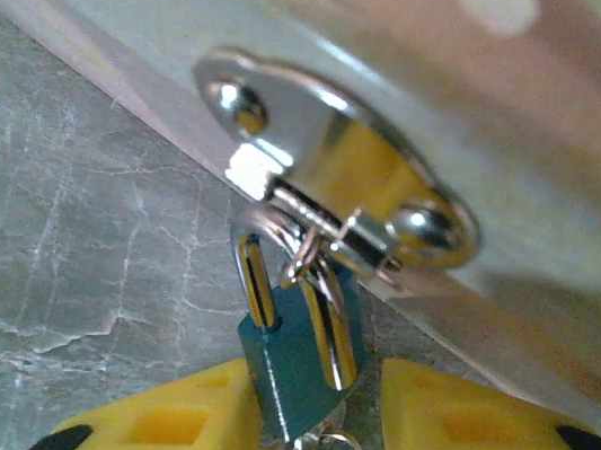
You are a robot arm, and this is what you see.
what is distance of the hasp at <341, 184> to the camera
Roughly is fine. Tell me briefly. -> The estimated depth of the hasp at <341, 184> from the camera is 2 in.
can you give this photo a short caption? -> a gripper with yellow fingers reaches toward an open padlock hanging from a shiny metal fitting.
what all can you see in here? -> a padlock, a shiny metal plate with a ring, yellow gripper fingers, a pale edge and a grey scratched surface
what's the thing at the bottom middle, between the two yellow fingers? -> it's a padlock with a dark teal body and a shiny metal shackle.
